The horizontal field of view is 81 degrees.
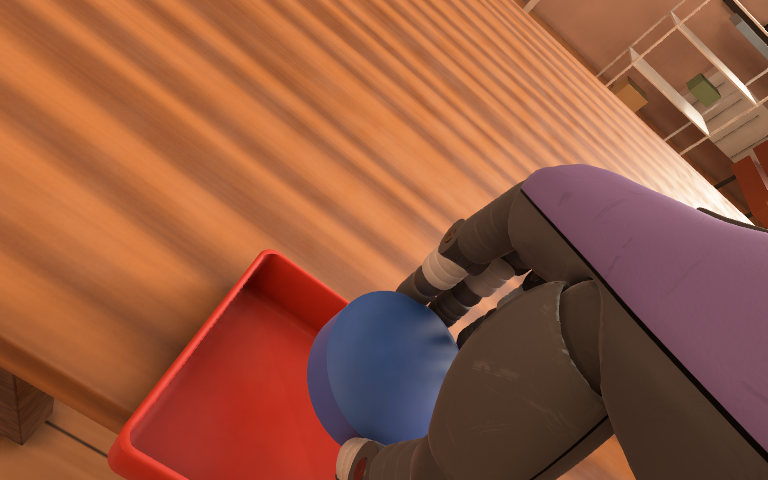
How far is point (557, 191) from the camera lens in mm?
106

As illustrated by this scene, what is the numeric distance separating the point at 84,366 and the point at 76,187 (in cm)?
9.8

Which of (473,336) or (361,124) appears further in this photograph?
(361,124)

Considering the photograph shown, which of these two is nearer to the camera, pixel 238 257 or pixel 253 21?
pixel 238 257

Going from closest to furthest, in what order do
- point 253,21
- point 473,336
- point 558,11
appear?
1. point 473,336
2. point 253,21
3. point 558,11

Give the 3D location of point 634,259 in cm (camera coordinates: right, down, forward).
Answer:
(4.0, 0.3, 7.2)

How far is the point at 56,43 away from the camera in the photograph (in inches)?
10.99

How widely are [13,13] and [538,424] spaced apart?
14.23 inches

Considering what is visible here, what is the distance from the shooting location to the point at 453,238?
16.1 cm

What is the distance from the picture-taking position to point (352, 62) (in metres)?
0.45

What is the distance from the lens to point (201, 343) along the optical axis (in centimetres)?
22.9

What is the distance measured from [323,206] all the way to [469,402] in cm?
25.9

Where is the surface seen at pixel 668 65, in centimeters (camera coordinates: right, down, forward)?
(237.5, -145.7, 375.6)

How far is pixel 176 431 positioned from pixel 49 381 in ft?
0.21

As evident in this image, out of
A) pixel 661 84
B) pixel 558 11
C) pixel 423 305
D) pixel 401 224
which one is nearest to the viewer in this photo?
pixel 423 305

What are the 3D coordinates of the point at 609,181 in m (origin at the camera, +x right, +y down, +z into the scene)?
(0.051, -0.013, 0.101)

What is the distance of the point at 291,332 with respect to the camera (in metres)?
0.26

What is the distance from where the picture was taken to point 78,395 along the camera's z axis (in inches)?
8.18

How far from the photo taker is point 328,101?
39.8cm

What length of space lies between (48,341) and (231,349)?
0.08m

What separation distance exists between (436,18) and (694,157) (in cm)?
452.2

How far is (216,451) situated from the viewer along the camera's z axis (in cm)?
20.9

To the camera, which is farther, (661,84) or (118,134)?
(661,84)
